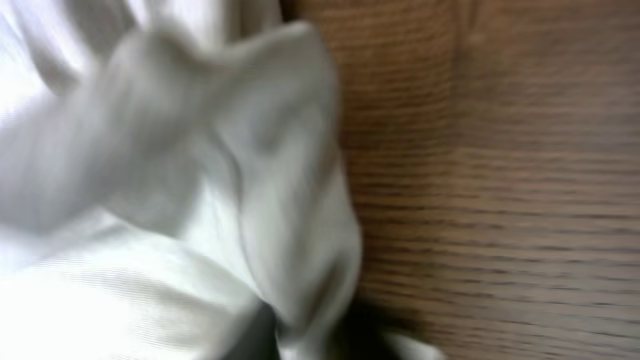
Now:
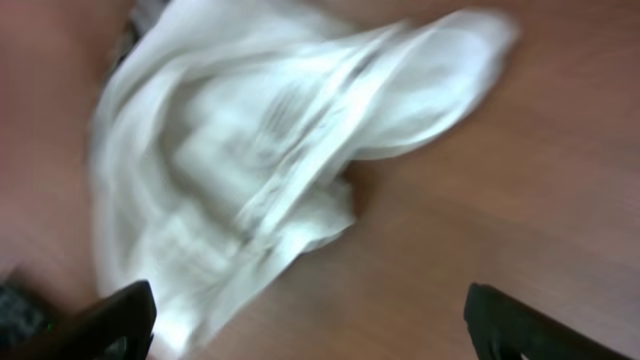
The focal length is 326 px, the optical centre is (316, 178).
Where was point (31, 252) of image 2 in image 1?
out of view
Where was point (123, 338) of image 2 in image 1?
on the gripper
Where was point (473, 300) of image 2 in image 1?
on the gripper
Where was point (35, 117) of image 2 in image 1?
out of view
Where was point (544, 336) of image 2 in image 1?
on the gripper
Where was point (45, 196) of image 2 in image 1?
out of view
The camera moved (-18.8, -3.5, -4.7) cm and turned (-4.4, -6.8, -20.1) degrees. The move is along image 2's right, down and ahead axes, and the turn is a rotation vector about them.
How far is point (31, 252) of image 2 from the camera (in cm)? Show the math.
Match in image 1: out of view, so can't triangulate
Depth ≈ 42.7 cm
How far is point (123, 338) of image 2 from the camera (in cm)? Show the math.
Match in image 1: it moves with the camera, so can't triangulate
Depth ≈ 7.9 cm
